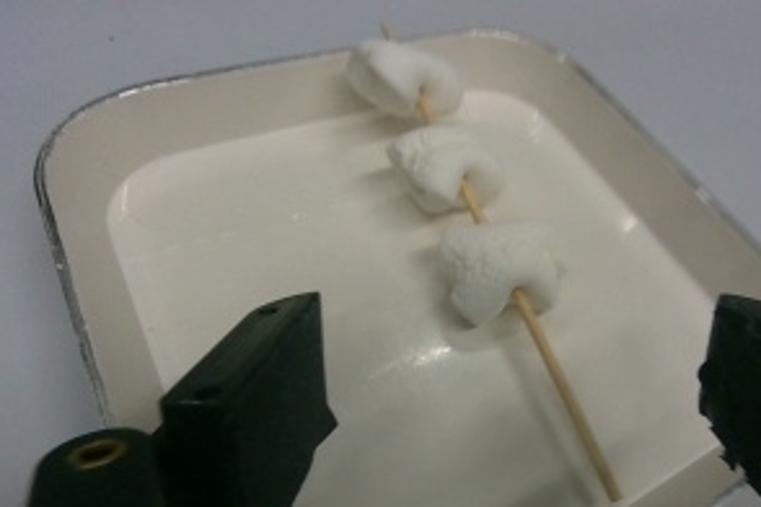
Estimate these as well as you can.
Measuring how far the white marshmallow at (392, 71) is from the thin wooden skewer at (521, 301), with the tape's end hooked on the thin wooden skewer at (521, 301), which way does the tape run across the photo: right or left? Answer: left
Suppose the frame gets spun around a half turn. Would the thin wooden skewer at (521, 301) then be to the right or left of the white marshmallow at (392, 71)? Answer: left
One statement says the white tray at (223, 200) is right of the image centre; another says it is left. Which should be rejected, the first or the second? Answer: the first
